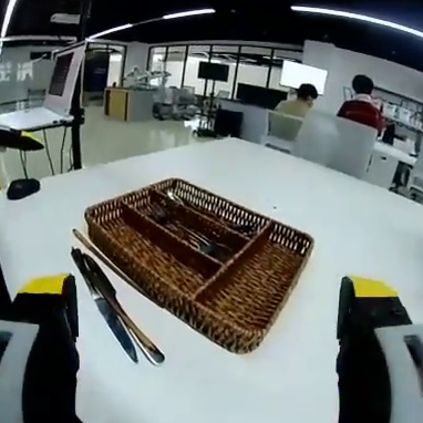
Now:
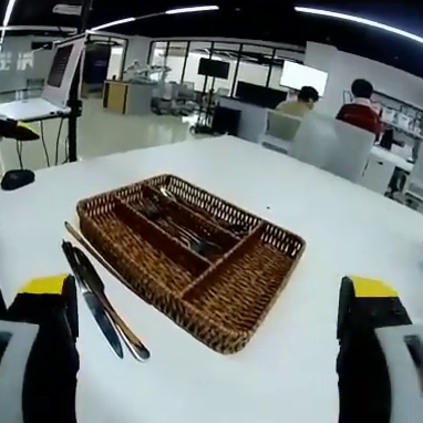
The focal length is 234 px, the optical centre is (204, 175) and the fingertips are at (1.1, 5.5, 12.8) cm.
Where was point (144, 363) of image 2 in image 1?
[158, 367]
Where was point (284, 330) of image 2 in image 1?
[296, 328]
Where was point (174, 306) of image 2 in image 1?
[187, 308]
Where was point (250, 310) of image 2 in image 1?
[263, 309]
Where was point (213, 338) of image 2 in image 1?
[227, 338]
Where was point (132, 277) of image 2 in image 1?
[143, 281]
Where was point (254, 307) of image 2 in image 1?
[266, 306]
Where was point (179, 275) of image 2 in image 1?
[191, 277]
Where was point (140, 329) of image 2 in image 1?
[153, 332]
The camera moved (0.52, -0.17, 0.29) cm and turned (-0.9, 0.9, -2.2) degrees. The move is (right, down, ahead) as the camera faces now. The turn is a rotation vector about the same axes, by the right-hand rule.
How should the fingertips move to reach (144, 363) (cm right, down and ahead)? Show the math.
Same point in image 1: (158, 367)
Lens distortion: too large to triangulate
Estimated depth: about 19.5 cm
Right of the camera: about -6.8 cm
Down from the camera: about 21.5 cm
Offset = (right, down, depth) - fingertips = (-6.8, 21.5, 19.5) - (1.1, 5.5, 12.8) = (-7.9, 16.0, 6.7) cm
Is that point where the fingertips would close? no
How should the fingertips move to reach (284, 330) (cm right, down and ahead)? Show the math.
Same point in image 1: (296, 328)
Lens distortion: too large to triangulate
Estimated depth: about 26.2 cm
Right of the camera: about 11.2 cm
Down from the camera: about 21.9 cm
Offset = (right, down, depth) - fingertips = (11.2, 21.9, 26.2) - (1.1, 5.5, 12.8) = (10.1, 16.4, 13.4) cm
Is that point where the fingertips would close? no
